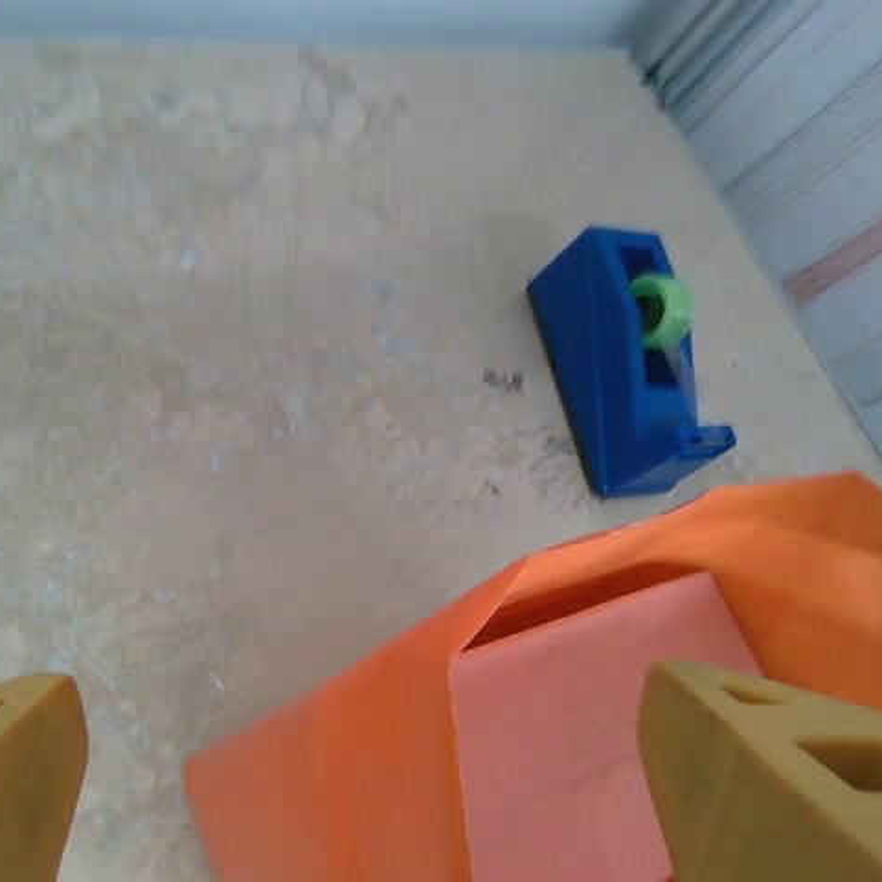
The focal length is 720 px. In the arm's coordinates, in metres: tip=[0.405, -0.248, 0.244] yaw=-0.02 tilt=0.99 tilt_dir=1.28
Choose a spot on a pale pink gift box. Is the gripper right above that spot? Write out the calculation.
Pale pink gift box: at (576, 735)
Going straight down, the gripper lands at: (131, 770)
Gap right in the image: about 0.093 m
Gap up in the image: about 0.005 m
Image right, in the arm's axes = (cos(yaw), sin(yaw)) = (cos(-0.02), sin(-0.02)) = (1.000, -0.020)
Image up, in the arm's axes = (-sin(yaw), cos(yaw)) = (0.020, 1.000)
Move = gap right * image right + gap up * image up = 0.093 * (1.000, -0.020) + 0.005 * (0.020, 1.000) = (0.093, 0.003) m
New position = tip + move = (0.405, -0.248) + (0.093, 0.003) = (0.498, -0.245) m
Distance to move = sqrt(0.093^2 + 0.003^2) = 0.093 m
Lined up (within 0.02 m)? 0.093 >= 0.02, so no
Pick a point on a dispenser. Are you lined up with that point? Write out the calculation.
Dispenser: at (625, 359)
Going straight down, the gripper lands at: (131, 770)
Gap right in the image: about 0.232 m
Gap up in the image: about 0.215 m
Image right, in the arm's axes = (cos(yaw), sin(yaw)) = (cos(-0.02), sin(-0.02)) = (1.000, -0.020)
Image up, in the arm's axes = (-sin(yaw), cos(yaw)) = (0.020, 1.000)
Move = gap right * image right + gap up * image up = 0.232 * (1.000, -0.020) + 0.215 * (0.020, 1.000) = (0.236, 0.210) m
New position = tip + move = (0.405, -0.248) + (0.236, 0.210) = (0.641, -0.038) m
Distance to move = sqrt(0.236^2 + 0.210^2) = 0.316 m
Lined up (within 0.02 m)? 0.316 >= 0.02, so no
